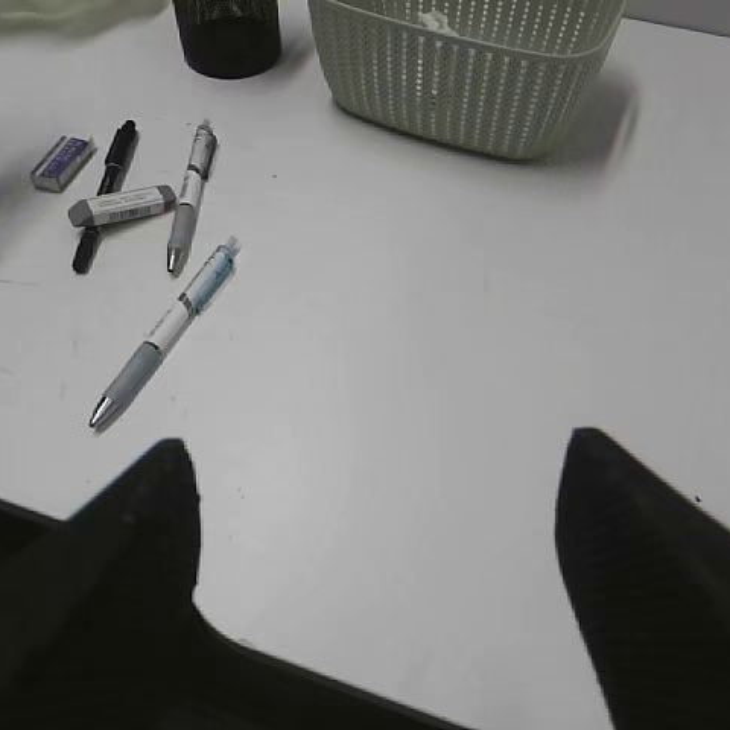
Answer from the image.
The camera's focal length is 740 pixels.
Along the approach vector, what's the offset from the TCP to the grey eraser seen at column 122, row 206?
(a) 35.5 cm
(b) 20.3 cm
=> (a) 35.5 cm
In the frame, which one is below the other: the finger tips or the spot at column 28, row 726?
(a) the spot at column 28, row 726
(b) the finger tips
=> (a) the spot at column 28, row 726
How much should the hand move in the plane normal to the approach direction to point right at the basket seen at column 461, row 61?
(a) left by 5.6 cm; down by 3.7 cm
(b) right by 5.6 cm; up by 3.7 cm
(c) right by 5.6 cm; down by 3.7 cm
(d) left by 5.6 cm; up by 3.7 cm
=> (b) right by 5.6 cm; up by 3.7 cm
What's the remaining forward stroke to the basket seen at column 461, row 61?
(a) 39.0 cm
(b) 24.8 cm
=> (a) 39.0 cm
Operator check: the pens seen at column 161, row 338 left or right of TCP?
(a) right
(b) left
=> (b) left
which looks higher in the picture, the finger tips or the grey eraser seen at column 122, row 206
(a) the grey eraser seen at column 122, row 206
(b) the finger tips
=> (a) the grey eraser seen at column 122, row 206
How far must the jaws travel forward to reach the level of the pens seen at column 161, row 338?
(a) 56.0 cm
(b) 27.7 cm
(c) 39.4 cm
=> (b) 27.7 cm
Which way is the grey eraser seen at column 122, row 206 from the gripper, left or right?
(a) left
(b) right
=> (a) left
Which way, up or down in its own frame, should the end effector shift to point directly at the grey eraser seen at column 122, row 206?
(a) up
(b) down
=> (b) down
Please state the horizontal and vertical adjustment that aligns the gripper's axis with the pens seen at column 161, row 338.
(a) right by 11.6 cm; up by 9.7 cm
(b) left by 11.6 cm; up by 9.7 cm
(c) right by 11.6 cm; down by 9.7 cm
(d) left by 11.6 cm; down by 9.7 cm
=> (d) left by 11.6 cm; down by 9.7 cm
